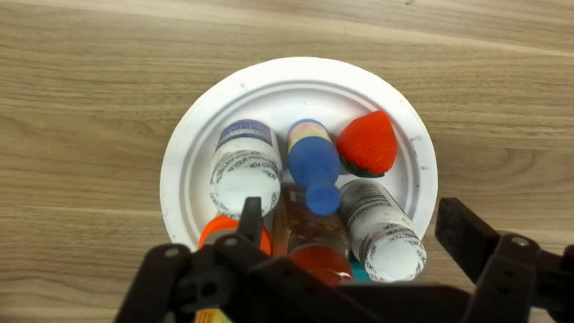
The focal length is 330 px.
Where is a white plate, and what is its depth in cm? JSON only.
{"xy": [289, 89], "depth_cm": 24.5}
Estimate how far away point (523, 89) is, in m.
0.261
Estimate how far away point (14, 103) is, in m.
0.242
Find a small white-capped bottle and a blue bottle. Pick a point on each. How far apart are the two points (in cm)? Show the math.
Small white-capped bottle: at (387, 248), depth ≈ 20.3 cm
Blue bottle: at (314, 156), depth ≈ 20.2 cm
Difference in the image plane ≈ 7.3 cm
Depth difference = 20.3 - 20.2 = 0.1 cm
Total distance = sqrt(difference in the image plane^2 + depth difference^2) = sqrt(7.3^2 + 0.1^2) = 7.3 cm
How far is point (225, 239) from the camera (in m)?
0.114
